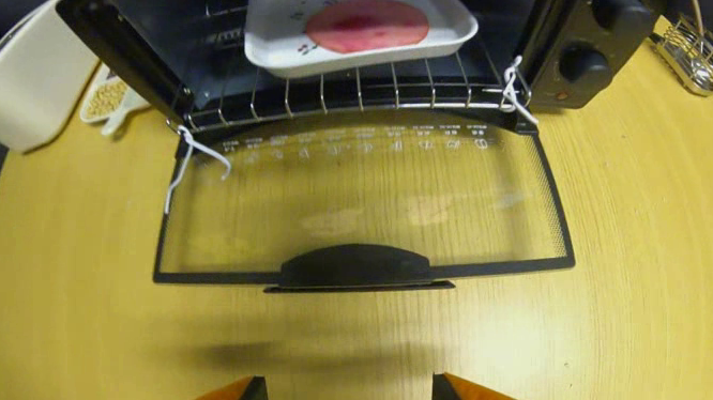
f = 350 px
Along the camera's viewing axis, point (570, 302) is 0.215 m out.
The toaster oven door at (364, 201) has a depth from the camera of 0.255 m.
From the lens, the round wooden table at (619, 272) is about 0.218 m away.
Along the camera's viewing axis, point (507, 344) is 0.207 m out.
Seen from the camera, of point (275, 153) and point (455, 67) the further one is point (275, 153).
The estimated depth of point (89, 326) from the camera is 0.229 m.
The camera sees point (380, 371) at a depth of 0.207 m.
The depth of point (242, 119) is 0.233 m.
